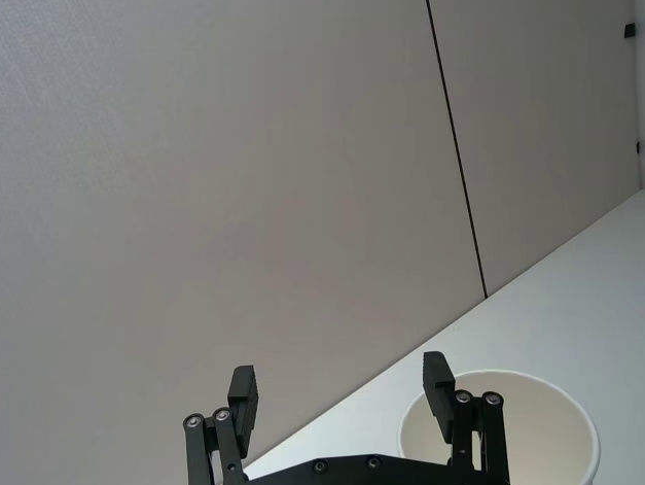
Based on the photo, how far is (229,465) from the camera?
130 mm

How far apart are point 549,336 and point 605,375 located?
0.066 meters

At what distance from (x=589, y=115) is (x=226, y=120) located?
0.534 m

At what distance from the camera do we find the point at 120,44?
0.280 meters

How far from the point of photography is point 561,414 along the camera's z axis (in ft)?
0.656

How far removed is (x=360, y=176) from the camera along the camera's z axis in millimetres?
393

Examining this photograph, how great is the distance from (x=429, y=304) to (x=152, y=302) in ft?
0.970

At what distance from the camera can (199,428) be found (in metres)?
0.144

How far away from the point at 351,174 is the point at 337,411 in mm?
234

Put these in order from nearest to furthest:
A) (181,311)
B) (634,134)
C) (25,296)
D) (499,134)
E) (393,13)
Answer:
(25,296)
(181,311)
(393,13)
(499,134)
(634,134)

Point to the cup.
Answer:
[507,430]

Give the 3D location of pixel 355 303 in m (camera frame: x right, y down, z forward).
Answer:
(0.033, 0.061, 0.412)

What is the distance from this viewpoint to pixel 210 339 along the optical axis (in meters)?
0.341

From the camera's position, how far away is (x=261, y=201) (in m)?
0.347

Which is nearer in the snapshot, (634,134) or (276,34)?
(276,34)

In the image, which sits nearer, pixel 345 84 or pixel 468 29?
pixel 345 84

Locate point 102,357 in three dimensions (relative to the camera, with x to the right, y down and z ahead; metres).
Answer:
(-0.164, 0.086, 0.301)

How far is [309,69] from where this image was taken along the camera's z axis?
1.155 feet
